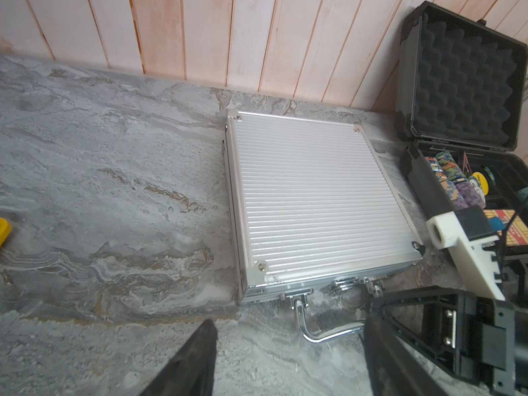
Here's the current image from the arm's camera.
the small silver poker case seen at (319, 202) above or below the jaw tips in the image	Above
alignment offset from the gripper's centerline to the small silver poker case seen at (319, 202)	Right by 30 millimeters, then down by 25 millimeters
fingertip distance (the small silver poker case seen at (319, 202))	157 millimeters
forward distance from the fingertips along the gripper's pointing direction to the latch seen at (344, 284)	102 millimeters
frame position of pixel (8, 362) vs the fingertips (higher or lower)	Lower
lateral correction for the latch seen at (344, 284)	Right
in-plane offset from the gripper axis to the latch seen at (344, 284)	Right by 53 millimeters, then down by 85 millimeters
